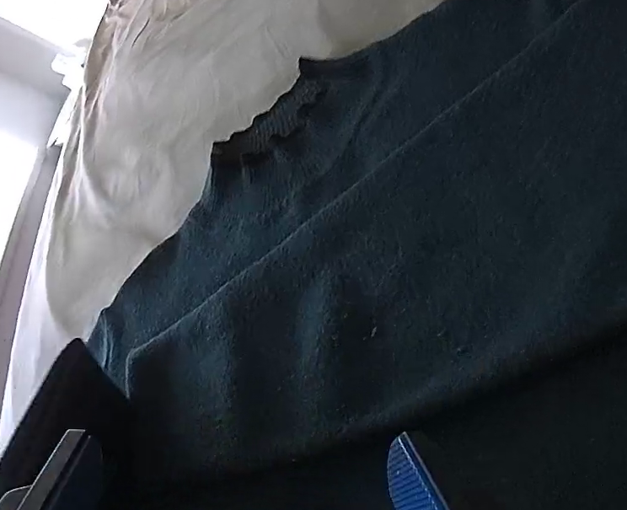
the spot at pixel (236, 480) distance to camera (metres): 0.243
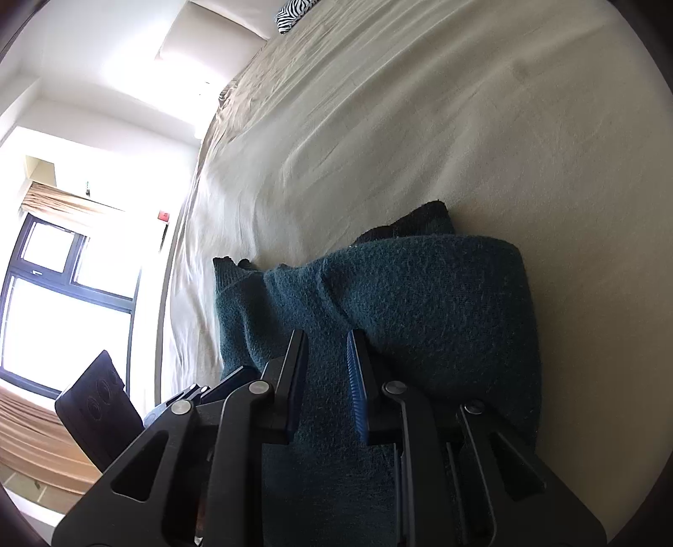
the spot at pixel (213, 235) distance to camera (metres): 0.513
